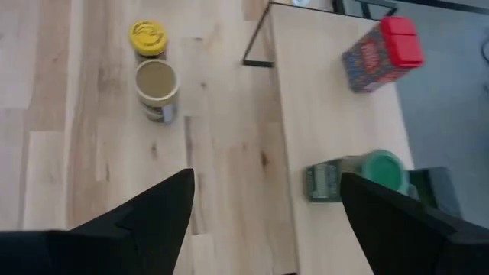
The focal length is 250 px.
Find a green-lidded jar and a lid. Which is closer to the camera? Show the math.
Green-lidded jar: pixel (377, 165), depth ≈ 20.4 cm
Lid: pixel (148, 37), depth ≈ 32.8 cm
Comparison: 20.4 < 32.8
Closer: green-lidded jar
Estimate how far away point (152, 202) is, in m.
0.073
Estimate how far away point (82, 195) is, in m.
0.360
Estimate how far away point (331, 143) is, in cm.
32.3
